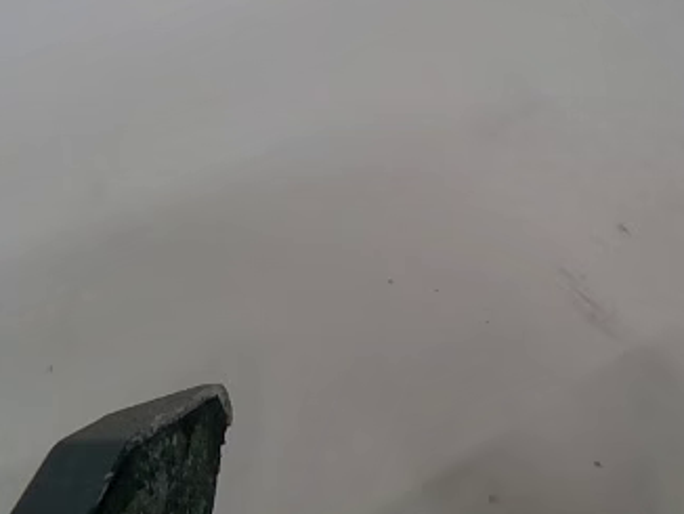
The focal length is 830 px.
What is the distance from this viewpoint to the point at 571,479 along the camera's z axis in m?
0.128

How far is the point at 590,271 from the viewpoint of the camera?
0.160 metres

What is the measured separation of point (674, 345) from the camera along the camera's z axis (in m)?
0.144

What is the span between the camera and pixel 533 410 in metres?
0.139

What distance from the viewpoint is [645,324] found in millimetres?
149

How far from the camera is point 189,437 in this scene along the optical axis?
8.9cm

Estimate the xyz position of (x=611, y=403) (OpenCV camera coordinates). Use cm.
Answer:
(4.7, 2.5, 13.7)

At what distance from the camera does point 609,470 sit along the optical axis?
0.419 ft

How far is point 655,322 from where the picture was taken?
0.487 ft

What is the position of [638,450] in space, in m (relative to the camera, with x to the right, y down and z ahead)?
(0.049, 0.032, 0.129)

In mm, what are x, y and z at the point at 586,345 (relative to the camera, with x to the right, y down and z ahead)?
(45, 16, 147)

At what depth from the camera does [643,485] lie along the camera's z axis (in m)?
0.124
